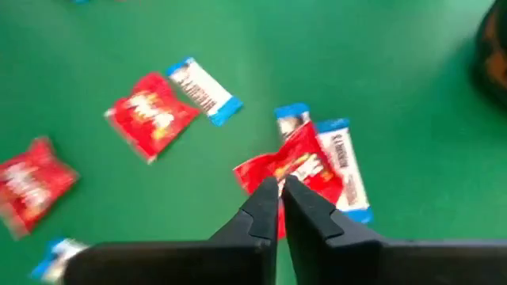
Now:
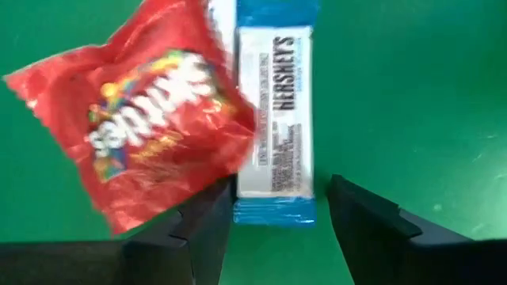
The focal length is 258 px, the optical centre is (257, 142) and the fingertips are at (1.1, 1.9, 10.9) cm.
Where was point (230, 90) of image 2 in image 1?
[329, 167]
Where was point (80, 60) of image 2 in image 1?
[263, 160]
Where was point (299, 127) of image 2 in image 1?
[352, 175]
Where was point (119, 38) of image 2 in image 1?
[282, 150]
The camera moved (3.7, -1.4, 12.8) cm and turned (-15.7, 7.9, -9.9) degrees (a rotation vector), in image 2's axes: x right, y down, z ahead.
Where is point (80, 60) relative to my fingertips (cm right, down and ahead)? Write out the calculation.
In image 1: (263, 160)
Lens distortion: small
Corrected for the turn = (263, 160) rotated by (15.7, -7.9, 9.9) degrees = (230, 86)
Parallax in x = 230 - 80 = 150 px
Pixels from centre = 230 - 257 = -27 px
Depth = (focal length × move right - pixels from centre × move ahead) / parallax = (258 × 3.7 - (-27) × 12.8) / 150 = (954.6 - (-345.6)) / 150 = 1300.2 / 150 = 8.7 cm
Right of the camera = (x - centre x) × depth / focal length = (80 - 257) × 8.7 / 258 = -6.0 cm
Down from the camera = (y - centre y) × depth / focal length = (60 - 142) × 8.7 / 258 = -2.8 cm
From the fingertips = (right, down, depth) - fingertips = (-6.0, -2.8, 8.7) - (1.1, 1.9, 10.9) = (-7.1, -4.7, -2.2) cm
Would the fingertips close on that exact spot? no
